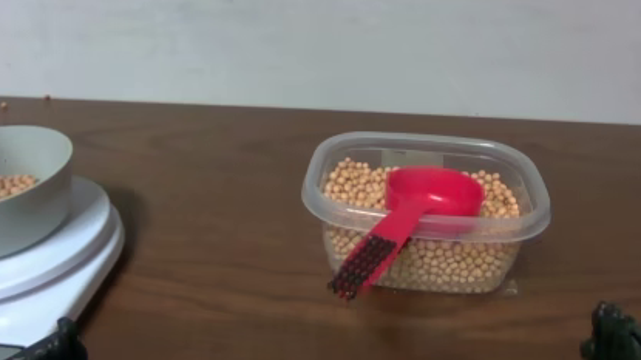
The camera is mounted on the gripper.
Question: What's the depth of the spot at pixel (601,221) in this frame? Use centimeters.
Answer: approx. 41.7 cm

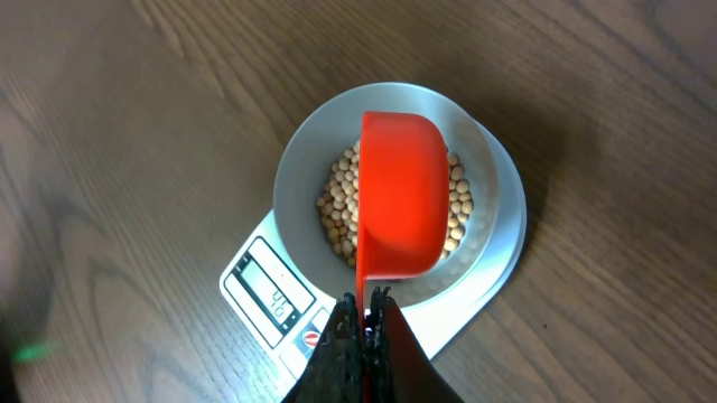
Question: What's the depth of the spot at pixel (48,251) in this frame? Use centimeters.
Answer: approx. 38.2 cm

